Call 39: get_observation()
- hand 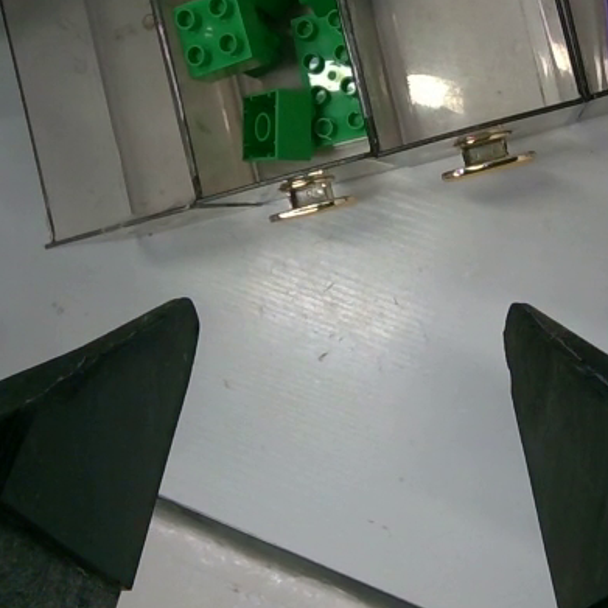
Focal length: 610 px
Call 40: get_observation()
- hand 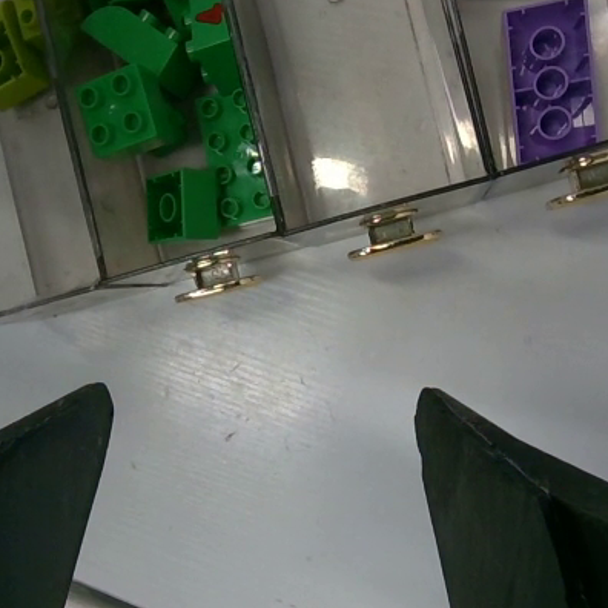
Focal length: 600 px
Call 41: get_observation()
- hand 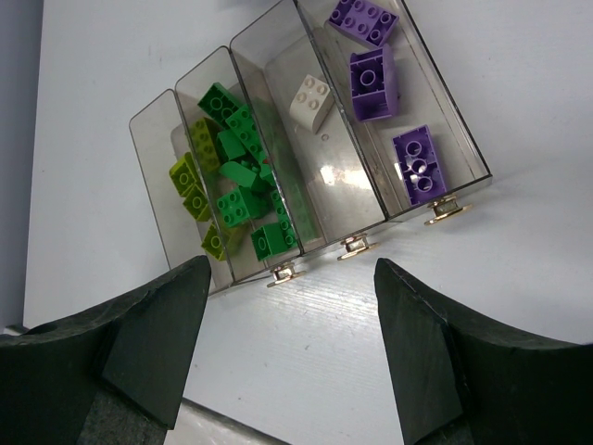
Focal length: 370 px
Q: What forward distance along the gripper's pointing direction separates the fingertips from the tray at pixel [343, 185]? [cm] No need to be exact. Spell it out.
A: Eighteen centimetres
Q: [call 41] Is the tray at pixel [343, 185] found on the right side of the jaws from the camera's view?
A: Yes
